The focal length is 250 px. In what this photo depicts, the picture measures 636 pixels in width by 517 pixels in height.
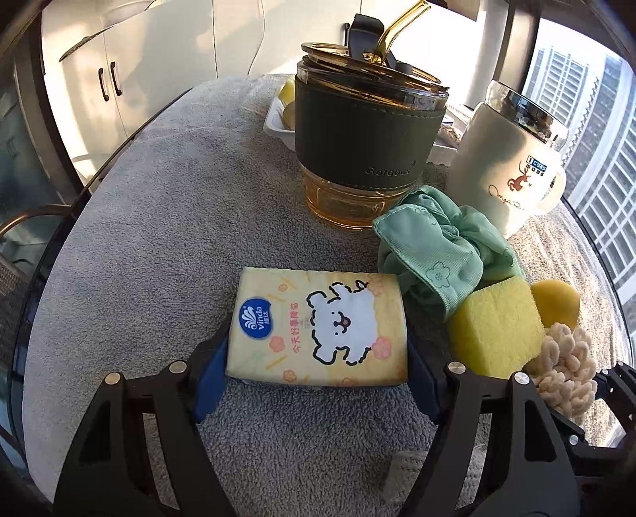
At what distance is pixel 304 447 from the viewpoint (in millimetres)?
87

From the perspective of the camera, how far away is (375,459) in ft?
0.272

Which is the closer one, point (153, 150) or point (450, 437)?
point (450, 437)

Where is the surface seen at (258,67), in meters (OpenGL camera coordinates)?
(-0.155, 0.510, -0.517)

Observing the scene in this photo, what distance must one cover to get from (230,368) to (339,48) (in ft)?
0.585

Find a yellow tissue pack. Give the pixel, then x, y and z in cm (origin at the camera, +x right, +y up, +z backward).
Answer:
[318, 326], at (0.1, -2.9, -9.5)

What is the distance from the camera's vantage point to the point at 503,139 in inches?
4.71

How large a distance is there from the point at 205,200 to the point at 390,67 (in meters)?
0.163

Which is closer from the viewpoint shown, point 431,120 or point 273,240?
point 431,120

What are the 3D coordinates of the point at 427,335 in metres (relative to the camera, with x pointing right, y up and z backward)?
(0.063, -0.046, -0.123)

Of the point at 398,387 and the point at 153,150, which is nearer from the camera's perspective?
the point at 398,387

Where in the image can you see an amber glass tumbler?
[366,131]

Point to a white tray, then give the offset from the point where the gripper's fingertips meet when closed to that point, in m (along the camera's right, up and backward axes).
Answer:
[278,119], offset (-0.038, 0.173, -0.093)

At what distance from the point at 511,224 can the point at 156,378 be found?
24.5 centimetres

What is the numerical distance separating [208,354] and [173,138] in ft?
0.943

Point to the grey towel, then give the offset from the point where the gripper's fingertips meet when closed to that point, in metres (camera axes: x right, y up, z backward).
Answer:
(159, 223), offset (-0.121, 0.059, -0.032)

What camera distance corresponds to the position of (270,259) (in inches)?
5.83

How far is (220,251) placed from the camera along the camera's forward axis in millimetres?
150

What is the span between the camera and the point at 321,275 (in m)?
0.109

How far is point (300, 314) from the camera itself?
9.8cm

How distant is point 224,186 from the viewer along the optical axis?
0.190m
